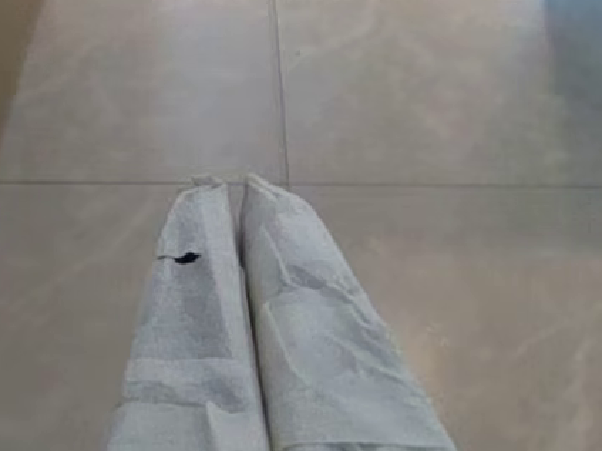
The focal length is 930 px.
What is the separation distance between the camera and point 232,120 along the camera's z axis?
4.364 feet

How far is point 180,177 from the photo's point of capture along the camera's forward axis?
1.215m

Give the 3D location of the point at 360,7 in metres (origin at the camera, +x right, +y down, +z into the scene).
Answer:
(0.092, -0.362, 1.595)

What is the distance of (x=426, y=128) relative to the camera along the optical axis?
1.345 metres

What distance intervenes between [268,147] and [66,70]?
1.181 ft

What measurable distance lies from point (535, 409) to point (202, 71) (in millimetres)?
724

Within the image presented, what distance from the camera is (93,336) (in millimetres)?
1004

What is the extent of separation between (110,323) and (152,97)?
45.7 centimetres

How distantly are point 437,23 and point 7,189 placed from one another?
76.8 centimetres

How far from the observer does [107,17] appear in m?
1.531

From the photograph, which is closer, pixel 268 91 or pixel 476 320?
pixel 476 320

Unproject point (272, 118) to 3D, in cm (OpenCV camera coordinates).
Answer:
(-4.5, -15.1, 133.6)

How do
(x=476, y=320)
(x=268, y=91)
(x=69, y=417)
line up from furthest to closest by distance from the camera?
(x=268, y=91), (x=476, y=320), (x=69, y=417)

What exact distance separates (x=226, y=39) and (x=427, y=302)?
0.626 meters

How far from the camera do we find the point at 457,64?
4.839 ft

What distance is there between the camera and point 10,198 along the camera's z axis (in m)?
1.166

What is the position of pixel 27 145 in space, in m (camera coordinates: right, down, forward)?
(-0.380, -0.111, 1.253)

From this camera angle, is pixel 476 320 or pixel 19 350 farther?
pixel 476 320

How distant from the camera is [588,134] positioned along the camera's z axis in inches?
53.33

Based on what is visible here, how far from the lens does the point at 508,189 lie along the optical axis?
124.9cm

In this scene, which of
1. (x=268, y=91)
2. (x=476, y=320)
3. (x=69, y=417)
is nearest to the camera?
(x=69, y=417)

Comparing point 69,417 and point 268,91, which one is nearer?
point 69,417

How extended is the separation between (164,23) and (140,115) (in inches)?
10.49
